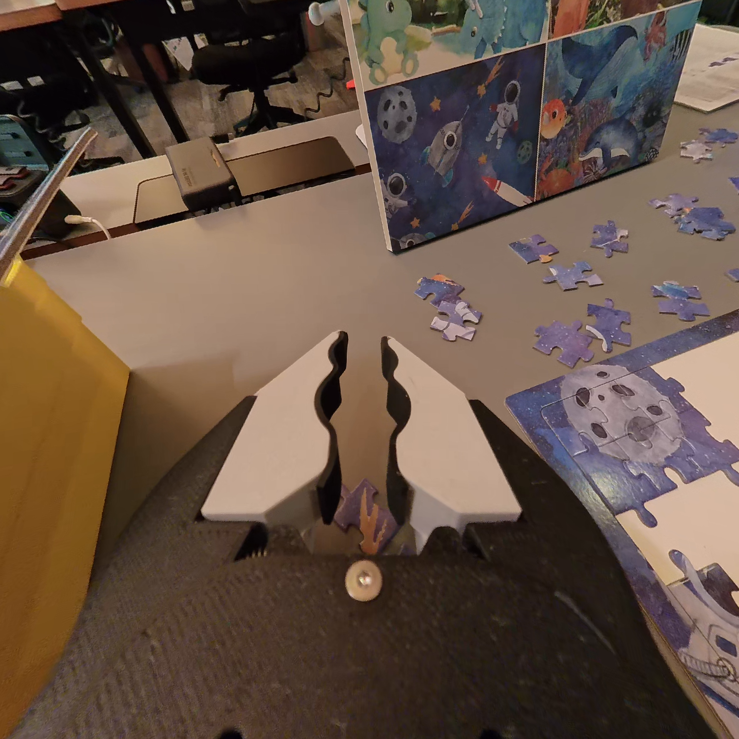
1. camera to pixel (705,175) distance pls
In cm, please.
30.1 centimeters
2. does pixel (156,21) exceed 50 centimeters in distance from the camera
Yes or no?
yes
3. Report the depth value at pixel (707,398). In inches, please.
7.2 inches
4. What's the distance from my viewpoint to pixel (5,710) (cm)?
11.0 centimeters
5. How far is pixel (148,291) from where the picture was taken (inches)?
10.9 inches
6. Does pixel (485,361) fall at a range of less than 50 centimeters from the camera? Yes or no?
yes
